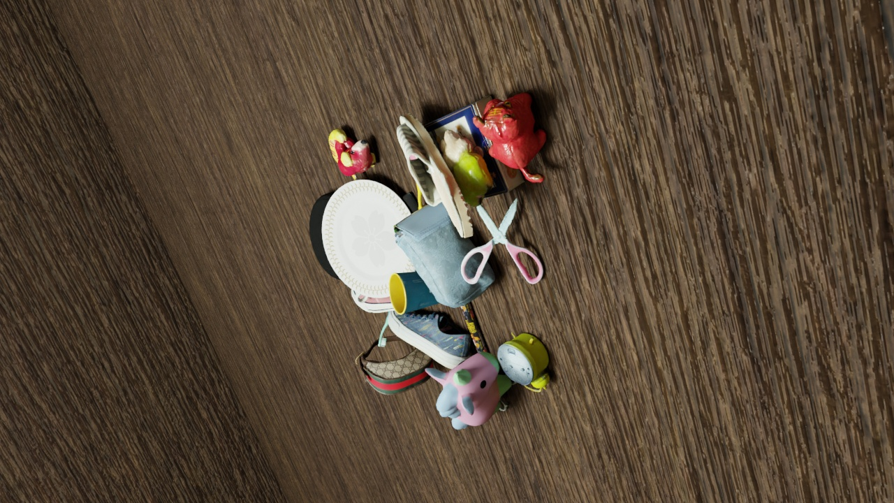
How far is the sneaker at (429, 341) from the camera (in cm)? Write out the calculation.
Edge pixels: (391, 311), (465, 359)
Actual size parallel to the image plane ≈ 18.3 cm
Apparent size = √((465 - 391)² + (359 - 311)²) = 88 px
Focal length ≈ 640 px
Distance = focal length · actual size / apparent size = 640 · 18.3 / 88 = 133.1 cm
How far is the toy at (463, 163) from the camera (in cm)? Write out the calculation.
Edge pixels: (444, 130), (480, 202)
Actual size parallel to the image plane ≈ 12.1 cm
Apparent size = √((480 - 444)² + (202 - 130)²) = 80 px
Distance = focal length · actual size / apparent size = 640 · 12.1 / 80 = 96.8 cm
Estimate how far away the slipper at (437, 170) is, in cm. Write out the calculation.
Edge pixels: (399, 117), (465, 238)
Actual size parallel to the image plane ≈ 21.5 cm
Apparent size = √((465 - 399)² + (238 - 117)²) = 138 px
Distance = focal length · actual size / apparent size = 640 · 21.5 / 138 = 99.7 cm
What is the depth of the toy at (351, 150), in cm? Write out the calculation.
Edge pixels: (332, 130), (357, 177)
Actual size parallel to the image plane ≈ 10.7 cm
Apparent size = √((357 - 332)² + (177 - 130)²) = 53 px
Distance = focal length · actual size / apparent size = 640 · 10.7 / 53 = 129.2 cm
